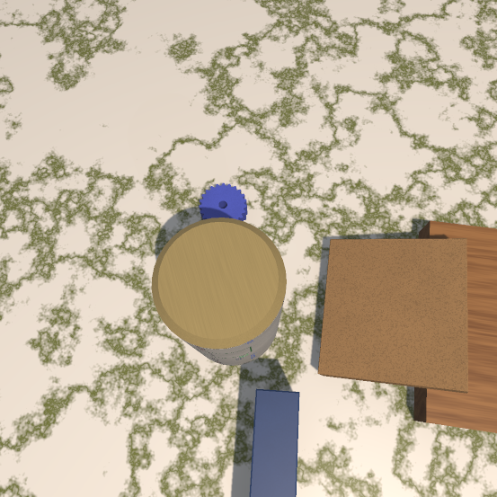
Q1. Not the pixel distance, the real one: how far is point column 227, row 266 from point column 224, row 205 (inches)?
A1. 6

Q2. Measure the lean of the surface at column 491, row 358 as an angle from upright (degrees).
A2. 90

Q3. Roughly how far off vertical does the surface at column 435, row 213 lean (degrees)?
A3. 90

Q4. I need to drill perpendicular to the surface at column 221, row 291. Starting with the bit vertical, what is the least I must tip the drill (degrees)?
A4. 0

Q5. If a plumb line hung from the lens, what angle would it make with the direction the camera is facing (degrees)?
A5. 19

